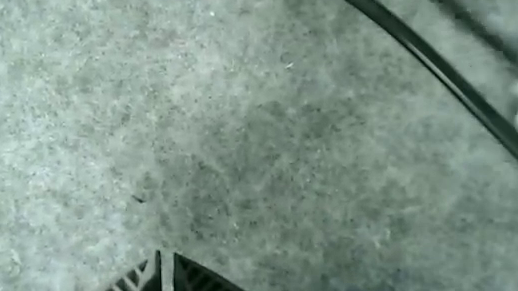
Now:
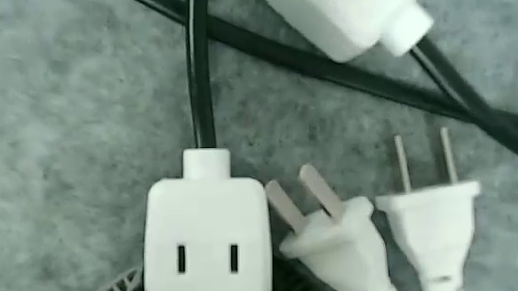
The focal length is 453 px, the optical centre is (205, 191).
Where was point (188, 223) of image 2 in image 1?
out of view
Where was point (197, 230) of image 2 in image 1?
out of view
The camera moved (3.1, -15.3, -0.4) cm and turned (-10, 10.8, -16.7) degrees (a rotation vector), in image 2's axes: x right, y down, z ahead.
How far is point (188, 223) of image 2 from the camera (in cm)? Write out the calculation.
Match in image 1: out of view, so can't triangulate
Depth by eye: about 8.4 cm
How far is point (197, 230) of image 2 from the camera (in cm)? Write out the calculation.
Match in image 1: out of view, so can't triangulate
Depth by eye: about 8.4 cm
